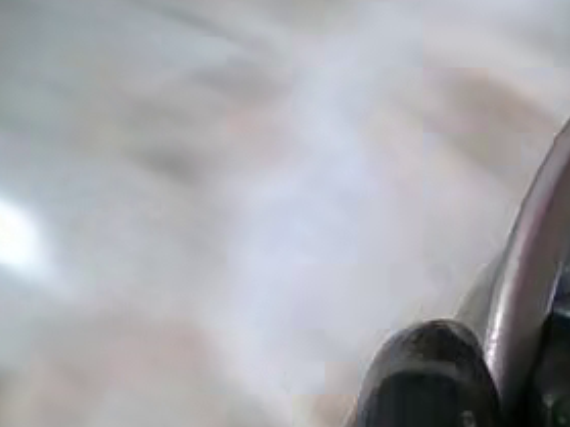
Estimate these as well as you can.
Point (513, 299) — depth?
0.084 m.
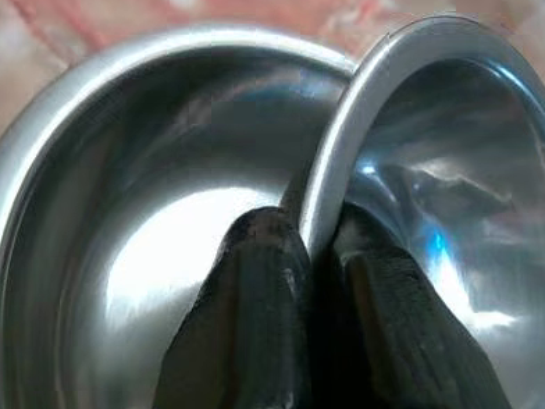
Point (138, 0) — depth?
0.209 m.
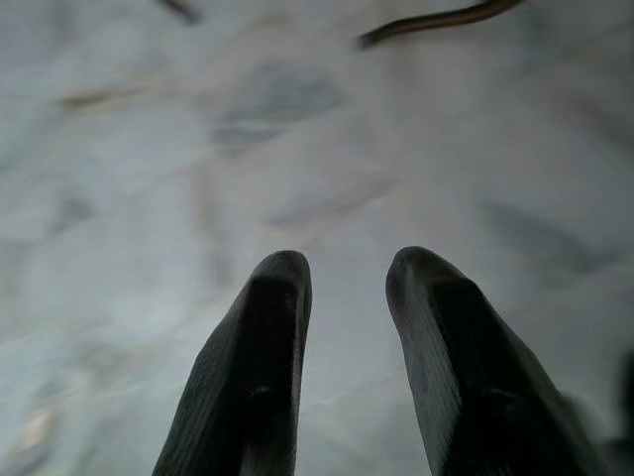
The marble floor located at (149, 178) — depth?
0.852 m.
